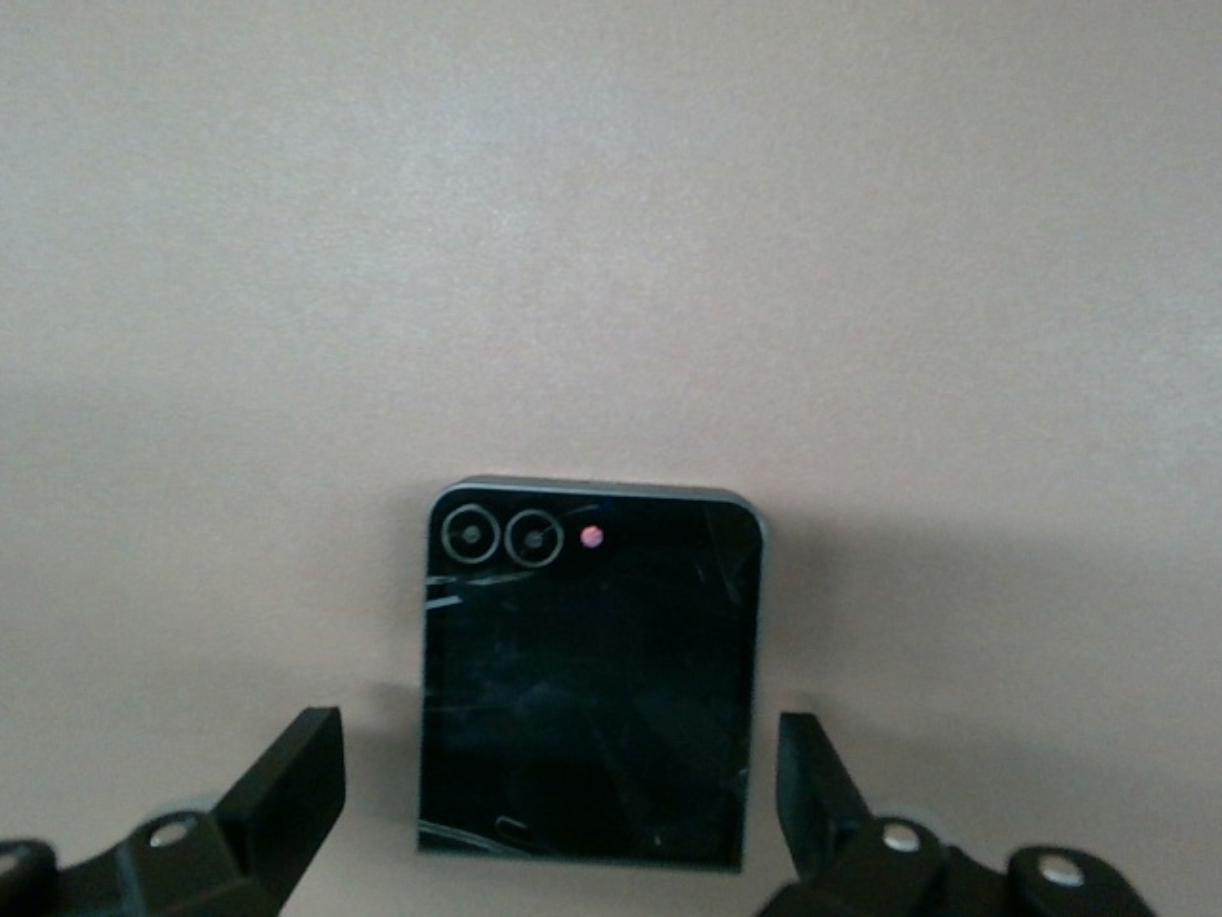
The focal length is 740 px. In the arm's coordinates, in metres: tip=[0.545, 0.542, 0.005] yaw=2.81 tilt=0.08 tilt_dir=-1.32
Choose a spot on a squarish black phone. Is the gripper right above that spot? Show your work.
Squarish black phone: pixel (587, 673)
Spot straight below the gripper: (567, 730)
Gap right in the image ≈ 0.006 m
Gap up in the image ≈ 0.015 m
Image right, in the arm's axes = (cos(yaw), sin(yaw)) = (cos(2.81), sin(2.81)) = (-0.946, 0.326)
Image up, in the arm's axes = (-sin(yaw), cos(yaw)) = (-0.326, -0.946)
Move = gap right × image right + gap up × image up = 0.006 × (-0.946, 0.326) + 0.015 × (-0.326, -0.946) = (-0.011, -0.012) m
Target = tip + move = (0.545, 0.542) + (-0.011, -0.012) = (0.534, 0.530) m
Distance to move = √((-0.011)² + (-0.012)²) = 0.016 m
Lined up (within 0.02 m)? 0.016 < 0.02, so yes
